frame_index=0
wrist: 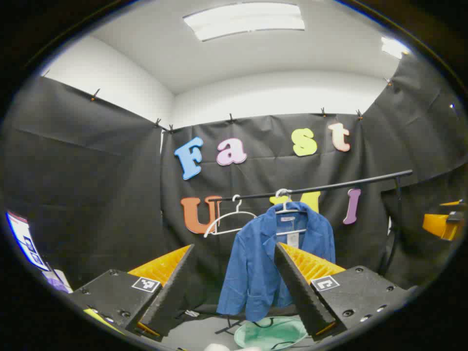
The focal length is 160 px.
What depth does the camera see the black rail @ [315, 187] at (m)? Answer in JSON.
{"result_m": 0.458}
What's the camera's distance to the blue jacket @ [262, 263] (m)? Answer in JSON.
{"result_m": 0.460}
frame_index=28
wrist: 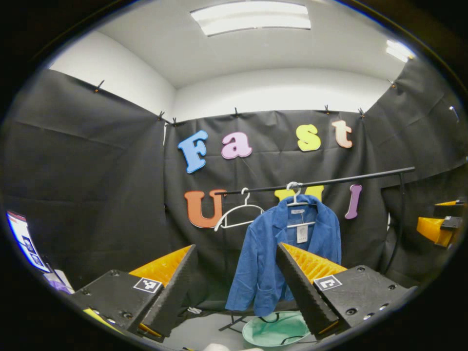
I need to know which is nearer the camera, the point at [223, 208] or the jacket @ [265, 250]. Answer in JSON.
{"result": "jacket @ [265, 250]"}
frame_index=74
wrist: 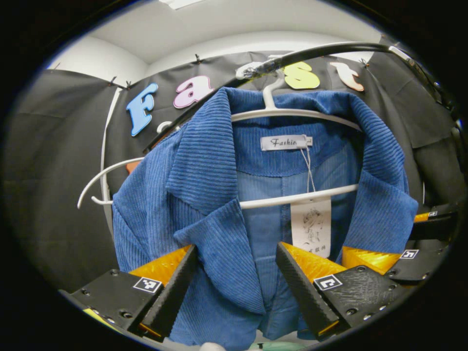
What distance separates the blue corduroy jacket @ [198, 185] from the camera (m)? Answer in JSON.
{"result_m": 0.111}
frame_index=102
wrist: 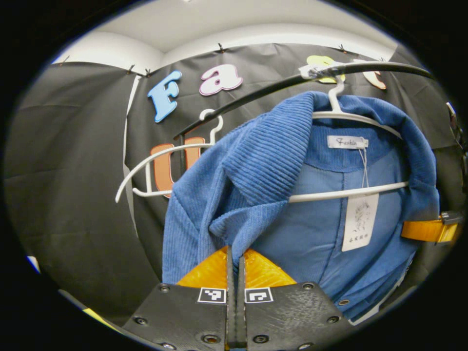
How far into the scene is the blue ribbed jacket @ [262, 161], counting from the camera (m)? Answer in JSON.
{"result_m": 0.112}
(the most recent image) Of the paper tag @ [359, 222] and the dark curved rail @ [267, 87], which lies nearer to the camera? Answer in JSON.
{"result": "paper tag"}
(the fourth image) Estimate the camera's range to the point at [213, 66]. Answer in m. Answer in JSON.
{"result_m": 0.595}
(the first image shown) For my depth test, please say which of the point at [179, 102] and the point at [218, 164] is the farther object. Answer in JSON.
{"result": "point at [179, 102]"}
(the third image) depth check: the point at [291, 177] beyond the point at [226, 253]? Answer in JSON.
{"result": true}
